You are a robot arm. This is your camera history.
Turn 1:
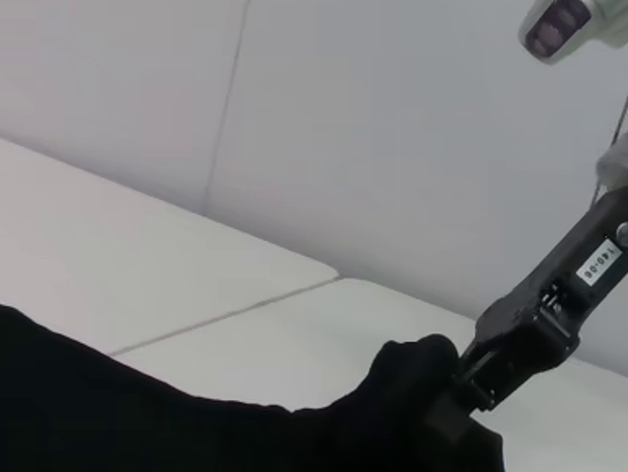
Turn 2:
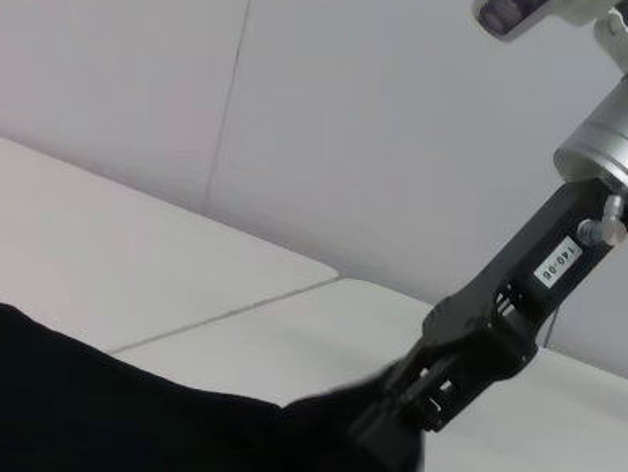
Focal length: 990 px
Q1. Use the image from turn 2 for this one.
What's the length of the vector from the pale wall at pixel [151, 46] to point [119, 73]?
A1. 4.5 centimetres.

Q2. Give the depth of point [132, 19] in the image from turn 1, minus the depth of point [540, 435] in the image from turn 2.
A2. 30.7 centimetres.

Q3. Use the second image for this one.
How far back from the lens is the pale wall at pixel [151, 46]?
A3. 95.5 centimetres.

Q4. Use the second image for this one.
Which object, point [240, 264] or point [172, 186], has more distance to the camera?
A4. Point [172, 186].

